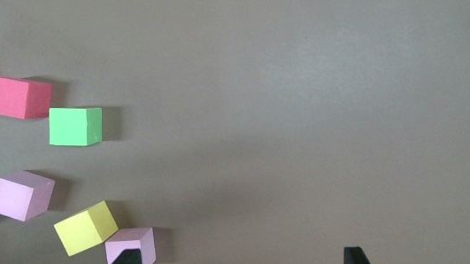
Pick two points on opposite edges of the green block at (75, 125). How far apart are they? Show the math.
Actual span ≈ 6.0 cm
Edges: (75, 108), (75, 145)
Span in the image = 145 - 108 = 37 px
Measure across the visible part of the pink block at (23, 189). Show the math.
Actual span ≈ 8.1 cm
Edges: (15, 218), (28, 172)
Span in the image = sqrt((28 - 15)^2 + (218 - 172)^2) = 48 px
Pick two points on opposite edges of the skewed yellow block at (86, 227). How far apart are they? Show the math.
Actual span ≈ 6.0 cm
Edges: (79, 213), (95, 245)
Span in the image = sqrt((95 - 79)^2 + (245 - 213)^2) = 36 px
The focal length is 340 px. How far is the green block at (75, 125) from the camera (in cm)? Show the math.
Distance from the camera = focal length * actual span / span in the image = 340 * 6.0 / 37 = 55.1 cm
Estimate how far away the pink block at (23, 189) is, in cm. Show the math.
Distance from the camera = focal length * actual span / span in the image = 340 * 8.1 / 48 = 57.4 cm
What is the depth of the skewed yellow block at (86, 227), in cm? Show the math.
Distance from the camera = focal length * actual span / span in the image = 340 * 6.0 / 36 = 56.7 cm
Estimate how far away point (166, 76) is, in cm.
59.9
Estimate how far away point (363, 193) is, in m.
0.607
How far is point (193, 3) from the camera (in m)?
0.589
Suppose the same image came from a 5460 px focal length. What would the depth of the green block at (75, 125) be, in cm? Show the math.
Distance from the camera = focal length * actual span / span in the image = 5460 * 6.0 / 37 = 885.4 cm
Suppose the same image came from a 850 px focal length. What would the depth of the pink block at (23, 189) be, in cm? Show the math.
Distance from the camera = focal length * actual span / span in the image = 850 * 8.1 / 48 = 143.4 cm
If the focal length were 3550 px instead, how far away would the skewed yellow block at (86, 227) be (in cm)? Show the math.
Distance from the camera = focal length * actual span / span in the image = 3550 * 6.0 / 36 = 591.7 cm
